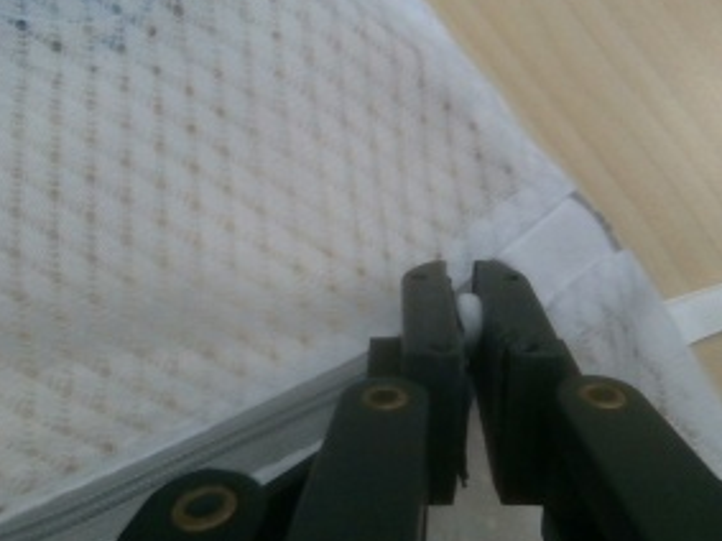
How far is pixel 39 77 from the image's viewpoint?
0.424 feet

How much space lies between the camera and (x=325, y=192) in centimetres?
13.2

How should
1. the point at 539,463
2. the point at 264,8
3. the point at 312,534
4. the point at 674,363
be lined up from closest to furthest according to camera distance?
1. the point at 312,534
2. the point at 539,463
3. the point at 674,363
4. the point at 264,8

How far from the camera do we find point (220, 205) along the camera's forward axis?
12.8cm

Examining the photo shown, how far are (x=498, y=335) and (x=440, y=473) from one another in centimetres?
2.1

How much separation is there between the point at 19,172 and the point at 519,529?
0.12 m

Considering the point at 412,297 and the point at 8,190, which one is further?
the point at 8,190

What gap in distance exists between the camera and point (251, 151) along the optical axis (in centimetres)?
13.2

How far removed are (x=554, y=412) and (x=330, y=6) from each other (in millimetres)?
115

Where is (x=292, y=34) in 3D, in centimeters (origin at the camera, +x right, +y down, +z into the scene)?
(-1.7, -5.8, 13.7)

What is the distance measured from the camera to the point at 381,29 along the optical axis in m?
0.14

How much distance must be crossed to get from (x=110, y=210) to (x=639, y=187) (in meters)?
0.13

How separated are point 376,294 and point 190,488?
0.07 meters

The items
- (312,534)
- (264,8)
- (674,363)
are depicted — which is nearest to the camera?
(312,534)

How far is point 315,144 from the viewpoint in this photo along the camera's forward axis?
0.440 feet

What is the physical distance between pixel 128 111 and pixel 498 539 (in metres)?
0.12

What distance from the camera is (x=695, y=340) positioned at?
0.13 metres

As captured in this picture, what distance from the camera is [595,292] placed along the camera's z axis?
0.12 m

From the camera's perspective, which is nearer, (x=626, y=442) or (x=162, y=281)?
(x=626, y=442)

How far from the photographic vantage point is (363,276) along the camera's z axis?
0.410 ft

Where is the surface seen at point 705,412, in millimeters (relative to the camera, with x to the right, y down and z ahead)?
(73, 30, 112)

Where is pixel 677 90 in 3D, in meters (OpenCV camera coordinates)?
(0.088, -0.050, 0.146)

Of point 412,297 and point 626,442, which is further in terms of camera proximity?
point 412,297
